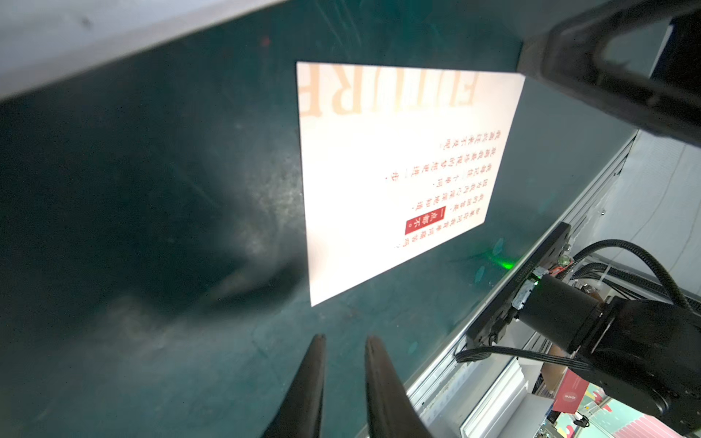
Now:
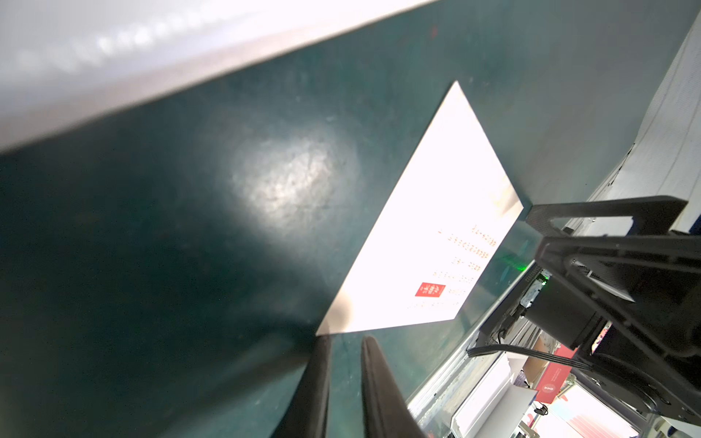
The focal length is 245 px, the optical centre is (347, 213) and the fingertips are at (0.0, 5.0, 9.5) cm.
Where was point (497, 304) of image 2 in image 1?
[483, 307]
